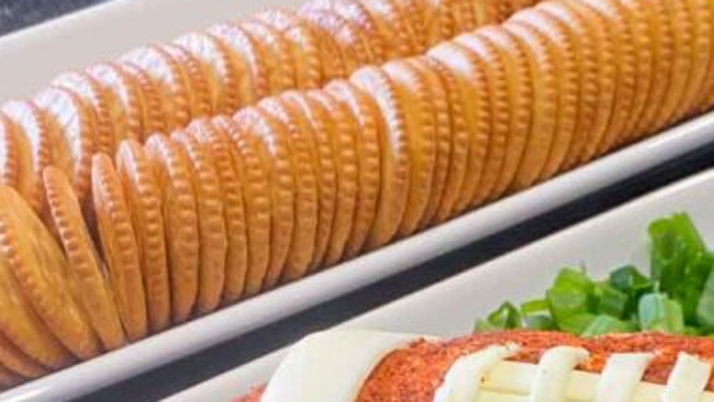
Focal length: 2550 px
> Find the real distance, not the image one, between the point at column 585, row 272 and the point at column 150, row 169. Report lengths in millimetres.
102 mm
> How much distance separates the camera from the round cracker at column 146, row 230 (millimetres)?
568 mm
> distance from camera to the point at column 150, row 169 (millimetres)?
573 mm
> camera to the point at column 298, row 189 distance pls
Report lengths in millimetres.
584 mm
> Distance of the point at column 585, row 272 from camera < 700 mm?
yes
